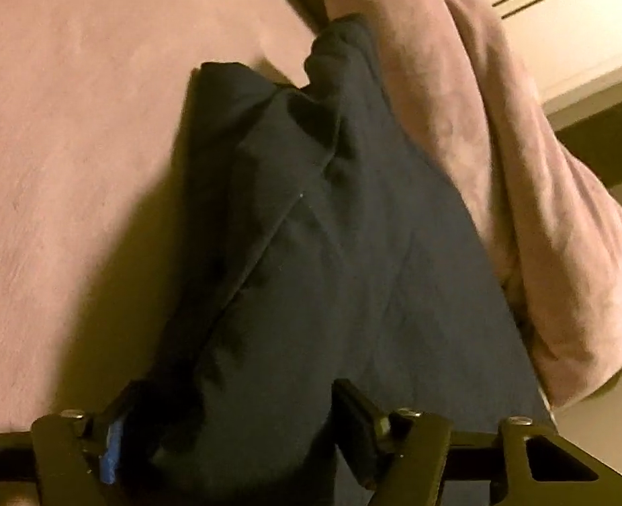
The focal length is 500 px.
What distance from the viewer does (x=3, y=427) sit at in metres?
0.108

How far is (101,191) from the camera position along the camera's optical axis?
0.169m

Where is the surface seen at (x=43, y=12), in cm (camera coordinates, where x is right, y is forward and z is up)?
(-10.9, 17.3, 10.4)

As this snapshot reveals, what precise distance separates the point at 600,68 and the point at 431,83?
6.091 ft

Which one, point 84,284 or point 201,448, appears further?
point 84,284

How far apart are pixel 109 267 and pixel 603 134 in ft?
12.717

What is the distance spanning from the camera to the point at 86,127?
173 mm

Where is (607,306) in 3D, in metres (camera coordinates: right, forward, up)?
(0.412, 0.603, -0.068)

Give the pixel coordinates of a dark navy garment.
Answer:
(303,240)

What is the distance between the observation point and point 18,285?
12.8 centimetres

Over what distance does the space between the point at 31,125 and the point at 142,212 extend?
0.055 meters

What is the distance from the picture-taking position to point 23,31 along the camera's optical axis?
0.525 ft

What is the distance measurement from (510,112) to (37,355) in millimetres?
532

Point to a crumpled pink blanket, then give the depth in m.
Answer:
[470, 91], 0.501 m

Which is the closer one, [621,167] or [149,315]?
[149,315]

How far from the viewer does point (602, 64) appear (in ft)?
5.840

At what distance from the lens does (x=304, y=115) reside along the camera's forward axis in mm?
201

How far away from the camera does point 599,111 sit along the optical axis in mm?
3319

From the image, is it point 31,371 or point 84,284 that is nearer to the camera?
point 31,371
